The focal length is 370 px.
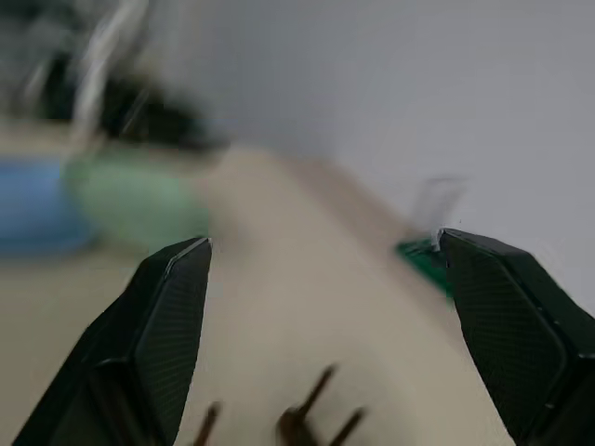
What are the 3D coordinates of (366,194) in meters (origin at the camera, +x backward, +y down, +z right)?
(-0.852, -0.066, 0.170)

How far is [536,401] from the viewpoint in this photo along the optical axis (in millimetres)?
65

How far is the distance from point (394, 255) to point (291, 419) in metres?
0.476

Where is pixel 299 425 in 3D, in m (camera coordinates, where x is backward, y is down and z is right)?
(-0.311, 0.173, 0.005)

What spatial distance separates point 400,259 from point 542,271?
0.676 m

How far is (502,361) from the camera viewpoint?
0.240 ft

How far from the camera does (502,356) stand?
7.3cm

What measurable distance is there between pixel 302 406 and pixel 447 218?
0.532 metres

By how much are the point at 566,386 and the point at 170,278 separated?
0.072m

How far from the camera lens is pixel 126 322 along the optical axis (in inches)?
2.42

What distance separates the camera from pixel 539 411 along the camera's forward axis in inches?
2.53

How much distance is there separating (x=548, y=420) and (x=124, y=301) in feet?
0.253

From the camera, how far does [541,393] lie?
63 mm

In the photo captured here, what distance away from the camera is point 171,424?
0.229 feet

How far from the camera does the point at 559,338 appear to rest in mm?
59

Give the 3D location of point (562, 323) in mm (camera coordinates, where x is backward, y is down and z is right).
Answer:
(-60, 17, 45)

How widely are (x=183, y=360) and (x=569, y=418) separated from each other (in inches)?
2.78

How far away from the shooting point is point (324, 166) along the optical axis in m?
0.924
